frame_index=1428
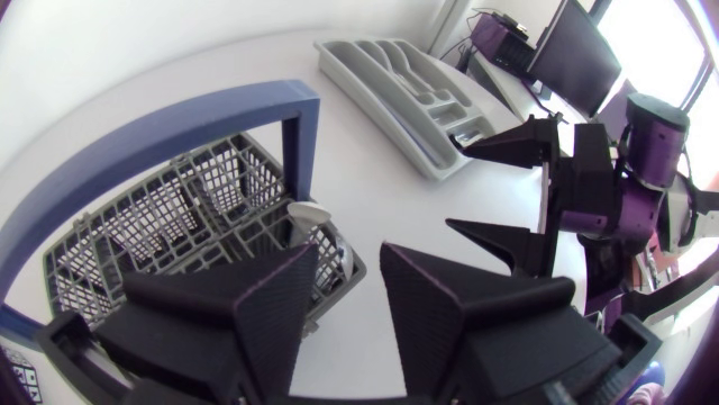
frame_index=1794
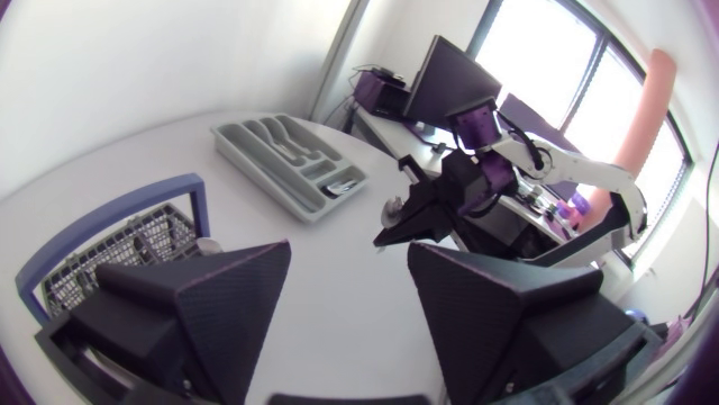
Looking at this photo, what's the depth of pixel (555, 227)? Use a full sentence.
Pixel (555, 227) sits 123.0 cm from the camera.
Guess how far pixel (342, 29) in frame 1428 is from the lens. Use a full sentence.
Pixel (342, 29) in frame 1428 lies at roughly 72.6 cm from the camera.
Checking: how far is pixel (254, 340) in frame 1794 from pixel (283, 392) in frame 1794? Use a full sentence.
Pixel (254, 340) in frame 1794 and pixel (283, 392) in frame 1794 are 27.5 cm apart.
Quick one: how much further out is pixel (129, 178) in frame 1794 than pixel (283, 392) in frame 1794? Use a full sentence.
From the viewpoint, pixel (129, 178) in frame 1794 is farther than pixel (283, 392) in frame 1794 by approximately 15.1 cm.
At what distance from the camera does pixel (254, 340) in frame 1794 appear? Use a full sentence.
Looking through the camera, pixel (254, 340) in frame 1794 is about 7.2 cm away.
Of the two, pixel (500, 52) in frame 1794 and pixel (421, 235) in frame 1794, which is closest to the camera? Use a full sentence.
Looking at pixel (500, 52) in frame 1794 and pixel (421, 235) in frame 1794, what sits nearer the lens is pixel (421, 235) in frame 1794.
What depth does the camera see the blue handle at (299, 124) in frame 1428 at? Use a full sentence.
Looking through the camera, the blue handle at (299, 124) in frame 1428 is about 10.7 cm away.
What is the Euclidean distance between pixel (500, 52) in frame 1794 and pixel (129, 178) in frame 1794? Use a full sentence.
The segment joining pixel (500, 52) in frame 1794 and pixel (129, 178) in frame 1794 has a length of 257.4 cm.
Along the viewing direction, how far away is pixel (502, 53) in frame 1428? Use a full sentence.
Measured from the camera, pixel (502, 53) in frame 1428 is 92.7 cm away.
